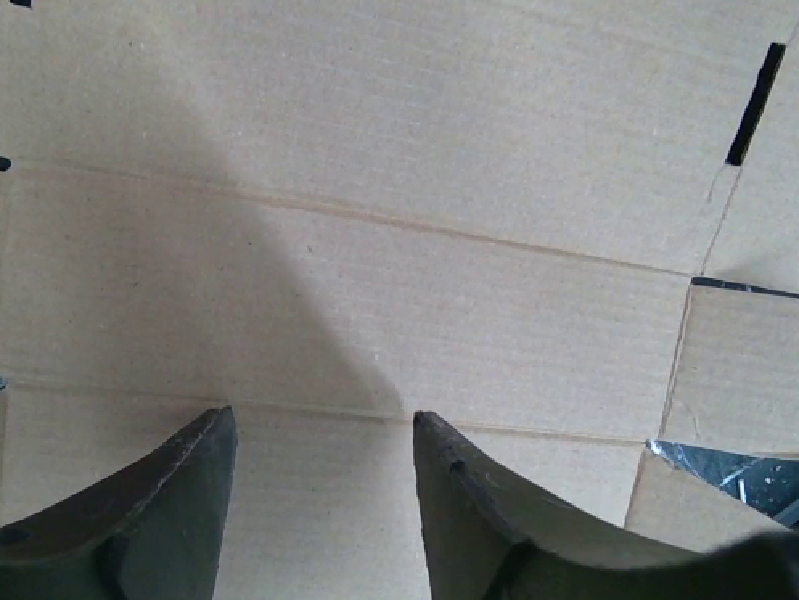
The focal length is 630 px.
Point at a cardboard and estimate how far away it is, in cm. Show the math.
Position in the image: (753, 356)
Edge pixels: (733, 451), (767, 295)
Size in the image = sqrt((767 - 733)**2 + (451 - 295)**2) = 160 px
Actual size ~ 4.6 cm
Depth = focal length * actual size / size in the image = 630 * 4.6 / 160 = 18.1 cm
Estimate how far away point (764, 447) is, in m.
0.181
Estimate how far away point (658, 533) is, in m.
0.177
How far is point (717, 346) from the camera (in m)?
0.178
